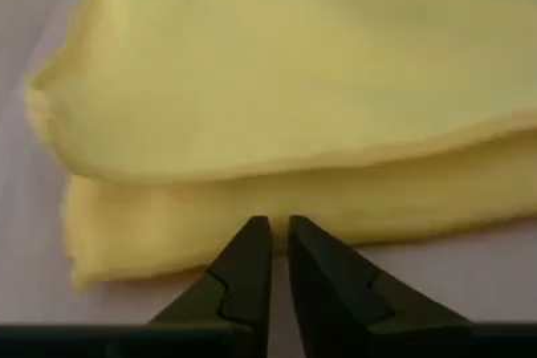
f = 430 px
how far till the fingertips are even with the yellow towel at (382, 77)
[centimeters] 3.0 cm.
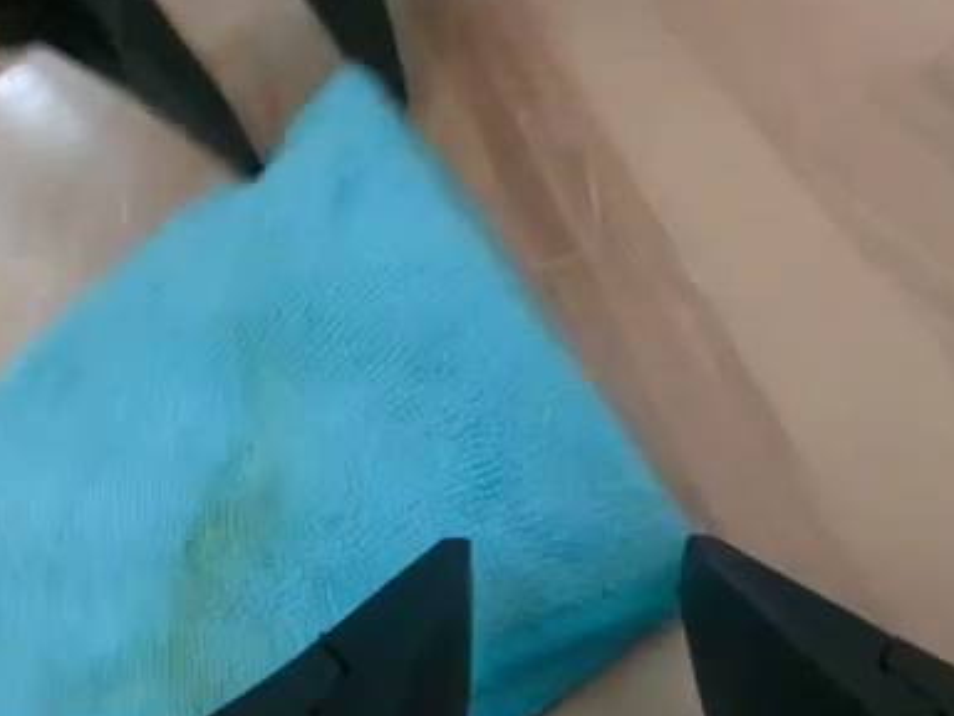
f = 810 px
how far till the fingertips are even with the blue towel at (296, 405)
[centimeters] 5.9 cm.
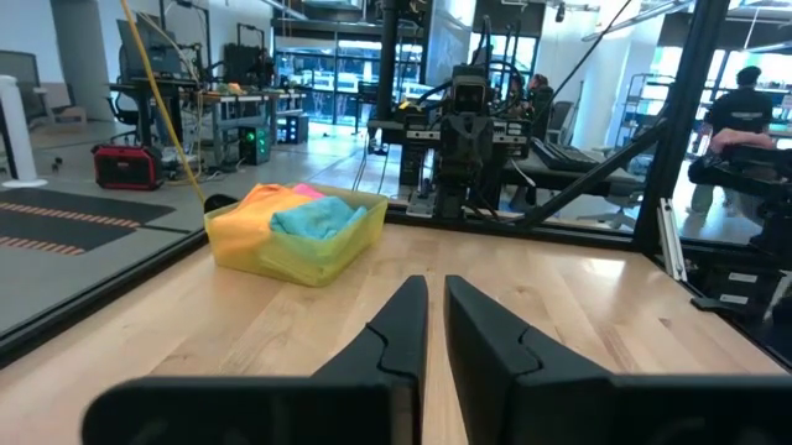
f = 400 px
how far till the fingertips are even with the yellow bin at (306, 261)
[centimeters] 34.9 cm.
